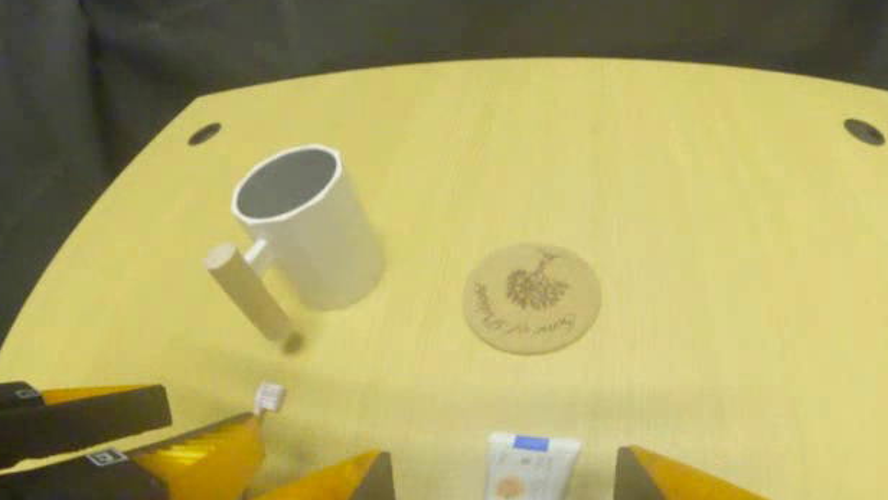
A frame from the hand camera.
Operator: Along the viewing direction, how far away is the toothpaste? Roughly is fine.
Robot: Approximately 207 millimeters.
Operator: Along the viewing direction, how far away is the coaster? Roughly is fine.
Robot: Approximately 291 millimeters.
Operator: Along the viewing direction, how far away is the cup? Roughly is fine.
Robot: Approximately 223 millimeters.
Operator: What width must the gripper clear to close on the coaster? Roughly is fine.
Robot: About 86 millimeters.
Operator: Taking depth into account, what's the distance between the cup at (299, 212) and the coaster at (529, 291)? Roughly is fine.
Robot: roughly 149 millimeters
